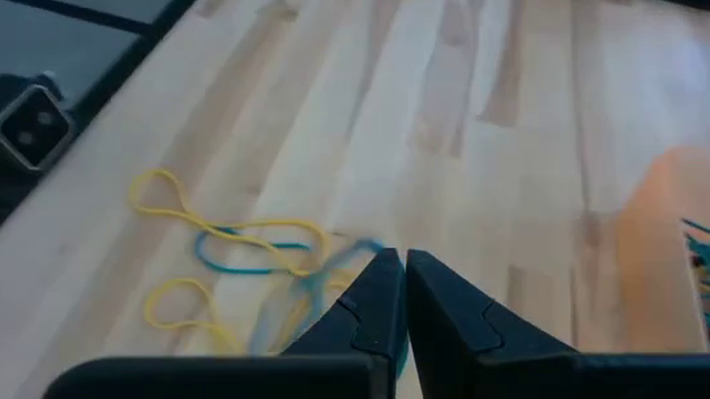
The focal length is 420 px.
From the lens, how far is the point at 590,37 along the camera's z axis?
43.9 cm

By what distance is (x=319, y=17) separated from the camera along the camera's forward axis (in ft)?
1.352

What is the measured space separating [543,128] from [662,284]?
16.4 centimetres

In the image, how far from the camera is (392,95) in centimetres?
36.2

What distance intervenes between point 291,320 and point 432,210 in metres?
0.123

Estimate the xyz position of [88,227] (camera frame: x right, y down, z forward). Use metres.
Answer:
(-0.168, 0.018, 0.272)

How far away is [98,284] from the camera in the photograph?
0.253 metres

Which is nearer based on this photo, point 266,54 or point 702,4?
point 266,54

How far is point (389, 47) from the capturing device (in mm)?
397

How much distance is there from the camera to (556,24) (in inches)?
17.56

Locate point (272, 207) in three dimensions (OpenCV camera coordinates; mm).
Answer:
(-56, 6, 291)

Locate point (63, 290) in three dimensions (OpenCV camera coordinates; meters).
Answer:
(-0.168, 0.052, 0.249)

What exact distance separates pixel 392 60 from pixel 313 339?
14.10 inches

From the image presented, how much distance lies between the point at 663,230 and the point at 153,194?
1.065 ft

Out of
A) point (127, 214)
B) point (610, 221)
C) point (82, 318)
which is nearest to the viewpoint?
point (82, 318)

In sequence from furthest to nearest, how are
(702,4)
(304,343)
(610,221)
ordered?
1. (702,4)
2. (610,221)
3. (304,343)

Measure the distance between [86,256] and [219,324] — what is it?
0.308 ft

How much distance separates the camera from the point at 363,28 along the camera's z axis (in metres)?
0.410

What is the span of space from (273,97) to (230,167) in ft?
0.251

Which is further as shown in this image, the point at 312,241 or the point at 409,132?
the point at 409,132

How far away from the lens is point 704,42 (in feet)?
1.491

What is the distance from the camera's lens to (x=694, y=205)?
30.1 centimetres

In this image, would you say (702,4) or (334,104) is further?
(702,4)
